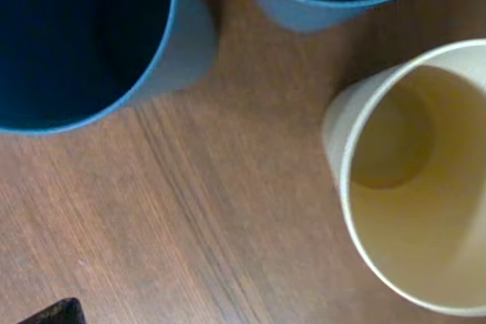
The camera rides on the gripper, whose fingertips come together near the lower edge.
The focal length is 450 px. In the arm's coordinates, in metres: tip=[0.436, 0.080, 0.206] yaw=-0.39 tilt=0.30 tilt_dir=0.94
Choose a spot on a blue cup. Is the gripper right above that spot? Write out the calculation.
Blue cup: at (39, 21)
Where the gripper would land: (283, 160)
Gap right in the image: about -0.115 m
Gap up in the image: about 0.079 m
Image right, in the arm's axes = (cos(yaw), sin(yaw)) = (cos(-0.39), sin(-0.39)) = (0.925, -0.380)
Image up, in the arm's axes = (-sin(yaw), cos(yaw)) = (0.380, 0.925)
Move = gap right * image right + gap up * image up = -0.115 * (0.925, -0.380) + 0.079 * (0.380, 0.925) = (-0.076, 0.117) m
Target = tip + move = (0.436, 0.080) + (-0.076, 0.117) = (0.360, 0.197) m
Distance to move = sqrt((-0.076)^2 + 0.117^2) = 0.140 m
Lined up (within 0.02 m)? 0.140 >= 0.02, so no
